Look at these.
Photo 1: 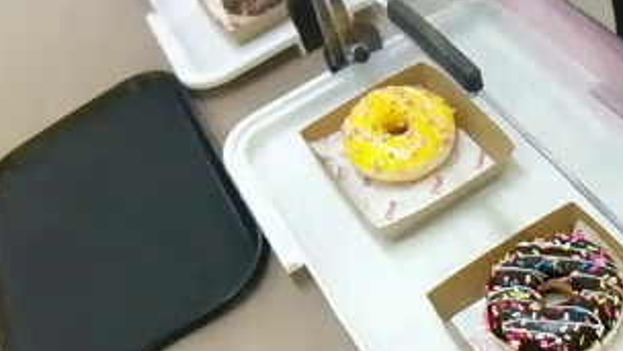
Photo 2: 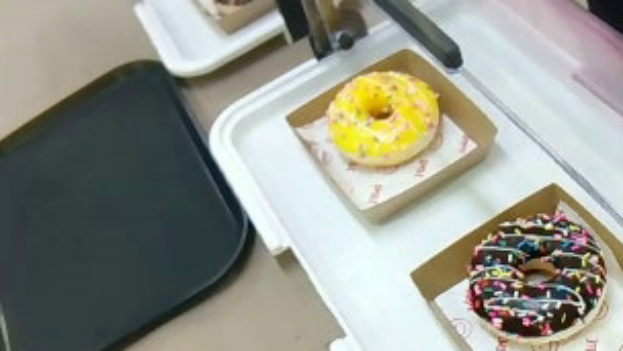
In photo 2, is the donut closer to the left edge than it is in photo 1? no
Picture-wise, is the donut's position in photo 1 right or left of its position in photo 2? left
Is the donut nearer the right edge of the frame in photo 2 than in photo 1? yes
